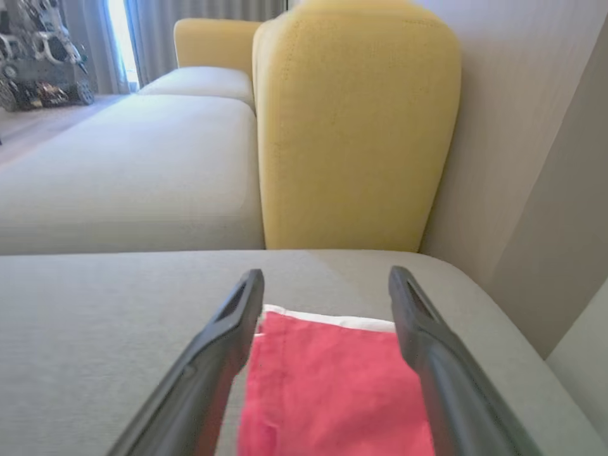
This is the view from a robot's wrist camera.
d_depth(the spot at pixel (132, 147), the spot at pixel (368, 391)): 60 centimetres
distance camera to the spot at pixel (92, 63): 311 centimetres
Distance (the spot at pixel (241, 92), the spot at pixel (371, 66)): 147 centimetres
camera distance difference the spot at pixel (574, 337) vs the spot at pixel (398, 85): 10 centimetres
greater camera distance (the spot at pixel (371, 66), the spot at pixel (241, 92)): the spot at pixel (241, 92)
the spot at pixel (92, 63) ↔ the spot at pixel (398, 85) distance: 367 centimetres
